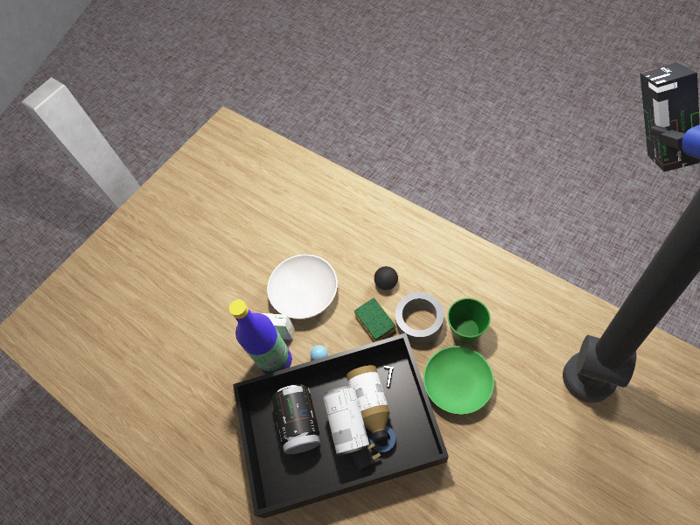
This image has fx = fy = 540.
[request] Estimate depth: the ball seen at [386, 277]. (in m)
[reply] It's about 1.23 m away.
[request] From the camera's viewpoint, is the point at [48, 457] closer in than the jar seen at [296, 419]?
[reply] Nope.
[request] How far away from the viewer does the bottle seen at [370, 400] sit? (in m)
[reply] Looks like 1.08 m.
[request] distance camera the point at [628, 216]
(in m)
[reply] Maybe 2.36 m.
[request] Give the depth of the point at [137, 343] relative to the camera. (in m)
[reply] The camera is 1.28 m from the point at [137, 343].
